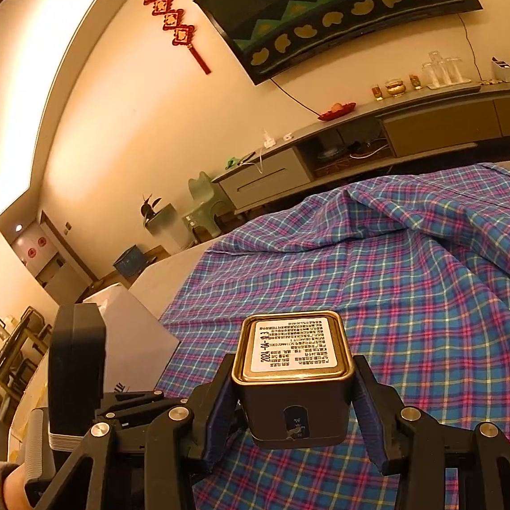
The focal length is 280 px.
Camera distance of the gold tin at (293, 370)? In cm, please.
About 10.0 centimeters
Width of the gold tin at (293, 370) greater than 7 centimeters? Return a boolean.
False
